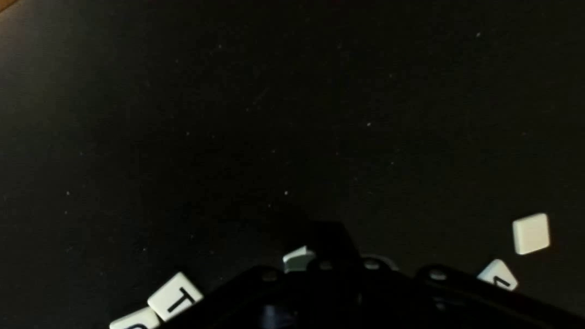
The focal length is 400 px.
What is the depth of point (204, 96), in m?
0.17
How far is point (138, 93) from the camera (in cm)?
16.3
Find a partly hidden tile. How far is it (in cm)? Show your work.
Pixel: (178, 294)
Edges: (157, 314), (191, 284)
Apparent size = √((191 - 157)² + (314 - 284)²) = 45 px
Real size ≈ 1.9 cm
Depth = focal length × real size / apparent size = 400 × 1.9 / 45 = 16.9 cm
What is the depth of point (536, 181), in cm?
21.3
